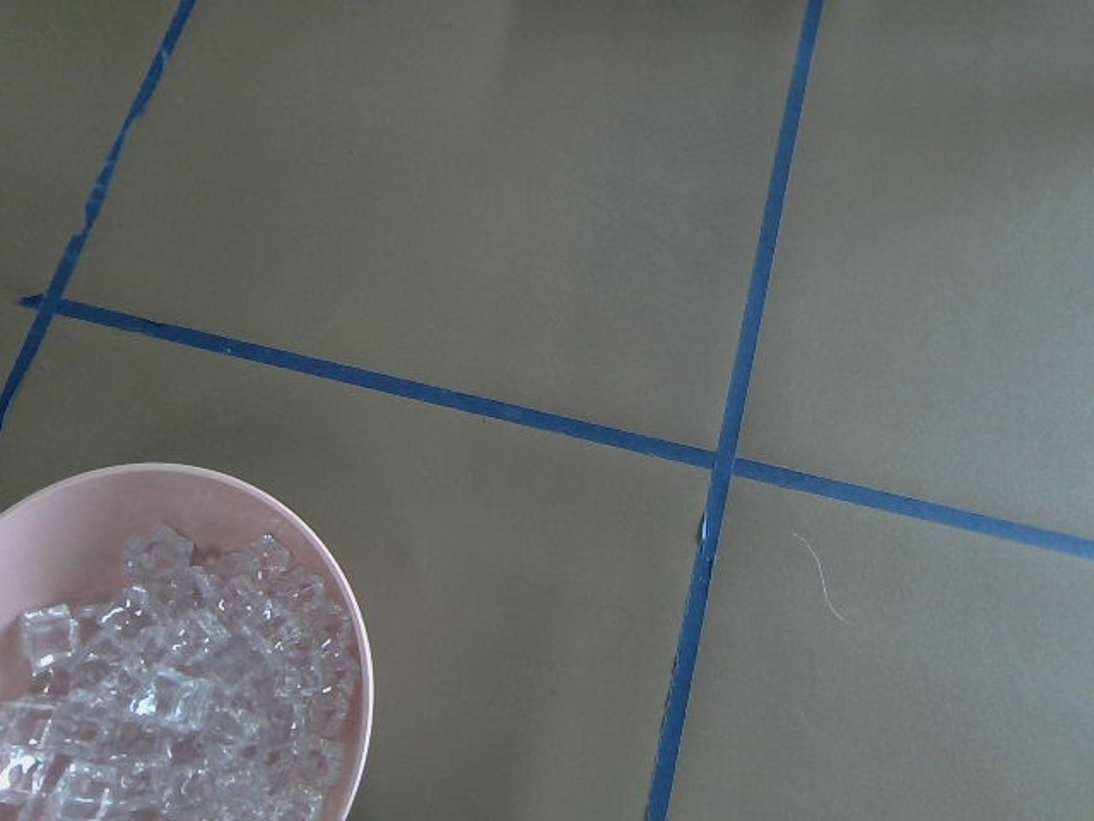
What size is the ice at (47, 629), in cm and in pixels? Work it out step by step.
Physical span ≈ 2.6 cm
Endpoints: (43, 610), (54, 663)
Apparent span = √((54 - 43)² + (663 - 610)²) = 54 px
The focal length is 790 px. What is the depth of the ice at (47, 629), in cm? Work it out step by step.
Distance from the camera = focal length · physical span / apparent span = 790 · 2.6 / 54 = 38.0 cm
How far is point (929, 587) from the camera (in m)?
0.417
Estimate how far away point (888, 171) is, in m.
0.484
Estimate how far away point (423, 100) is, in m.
0.500
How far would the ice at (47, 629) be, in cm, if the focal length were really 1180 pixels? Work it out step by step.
Distance from the camera = focal length · physical span / apparent span = 1180 · 2.6 / 54 = 56.8 cm
